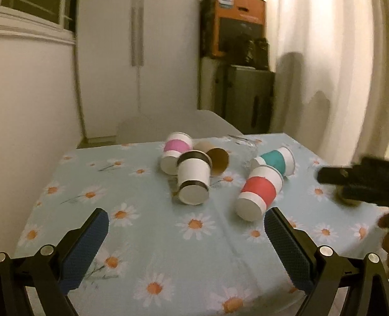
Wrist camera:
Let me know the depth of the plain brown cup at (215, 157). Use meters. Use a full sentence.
The picture puts the plain brown cup at (215, 157) at a depth of 0.432 m.
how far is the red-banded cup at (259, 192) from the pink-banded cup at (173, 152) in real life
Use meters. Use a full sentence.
The actual distance between the pink-banded cup at (173, 152) and the red-banded cup at (259, 192) is close to 0.205 m.
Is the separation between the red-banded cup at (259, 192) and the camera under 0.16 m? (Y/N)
N.
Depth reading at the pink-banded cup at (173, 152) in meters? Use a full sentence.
The pink-banded cup at (173, 152) lies at roughly 0.426 m from the camera.
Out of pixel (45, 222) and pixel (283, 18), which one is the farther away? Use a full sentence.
Looking at pixel (45, 222) and pixel (283, 18), the one further back is pixel (283, 18).
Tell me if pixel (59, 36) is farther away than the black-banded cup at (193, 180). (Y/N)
Y.
